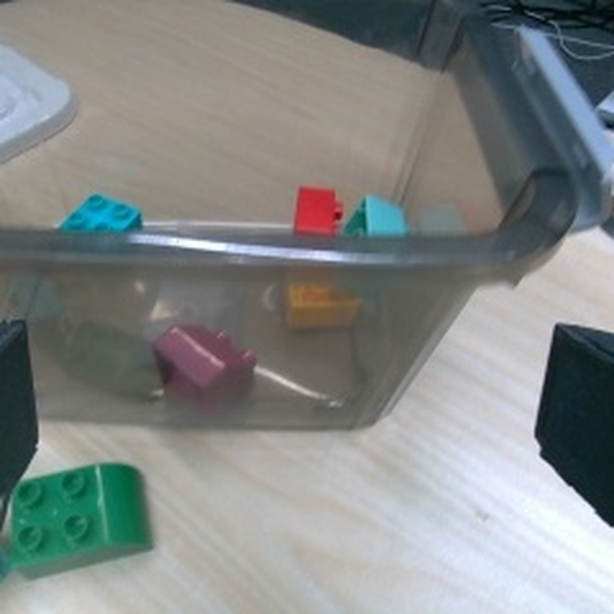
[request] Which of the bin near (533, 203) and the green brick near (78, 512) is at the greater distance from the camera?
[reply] green brick
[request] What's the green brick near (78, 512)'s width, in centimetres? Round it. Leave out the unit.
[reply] 3
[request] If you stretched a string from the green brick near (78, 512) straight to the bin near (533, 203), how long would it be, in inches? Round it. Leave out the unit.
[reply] 7
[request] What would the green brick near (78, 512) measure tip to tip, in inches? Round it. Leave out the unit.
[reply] 2
